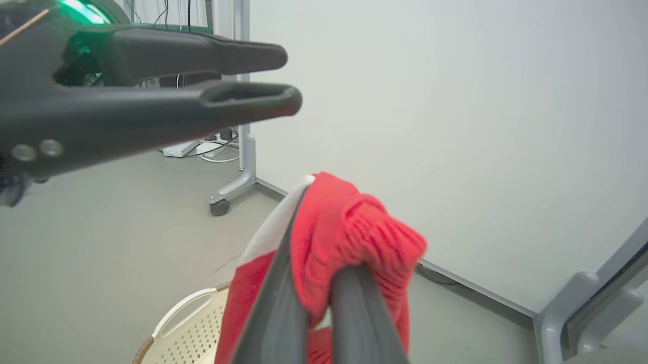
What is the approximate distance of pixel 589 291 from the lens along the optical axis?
1.577ft

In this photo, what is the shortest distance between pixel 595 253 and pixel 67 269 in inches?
47.46

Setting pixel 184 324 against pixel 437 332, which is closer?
pixel 184 324

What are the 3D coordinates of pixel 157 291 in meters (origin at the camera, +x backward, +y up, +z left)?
(-0.586, -0.269, 0.397)

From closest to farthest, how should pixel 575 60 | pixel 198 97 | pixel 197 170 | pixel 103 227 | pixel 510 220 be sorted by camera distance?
1. pixel 198 97
2. pixel 575 60
3. pixel 510 220
4. pixel 103 227
5. pixel 197 170

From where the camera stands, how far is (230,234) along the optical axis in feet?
2.54

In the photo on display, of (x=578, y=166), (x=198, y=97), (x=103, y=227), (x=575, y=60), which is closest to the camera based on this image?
(x=198, y=97)

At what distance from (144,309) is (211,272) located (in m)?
0.16

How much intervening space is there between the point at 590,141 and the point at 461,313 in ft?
1.60

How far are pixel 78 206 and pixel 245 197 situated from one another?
548 millimetres

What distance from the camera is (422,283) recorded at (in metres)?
0.70

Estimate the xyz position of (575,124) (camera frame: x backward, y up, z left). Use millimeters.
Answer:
(-408, 98, -442)

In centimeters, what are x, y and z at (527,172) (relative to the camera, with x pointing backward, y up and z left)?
(-47.4, 1.5, -40.6)

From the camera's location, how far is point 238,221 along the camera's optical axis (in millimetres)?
828

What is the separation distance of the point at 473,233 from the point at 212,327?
601 millimetres

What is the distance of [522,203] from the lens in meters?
0.50

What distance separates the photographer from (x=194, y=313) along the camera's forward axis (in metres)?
0.43

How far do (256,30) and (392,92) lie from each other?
1.421 ft

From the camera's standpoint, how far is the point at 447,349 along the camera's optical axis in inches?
21.65

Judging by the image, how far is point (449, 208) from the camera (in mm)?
586

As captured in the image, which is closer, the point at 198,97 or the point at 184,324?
the point at 198,97

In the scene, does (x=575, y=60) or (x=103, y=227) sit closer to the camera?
(x=575, y=60)

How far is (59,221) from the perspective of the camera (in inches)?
28.75
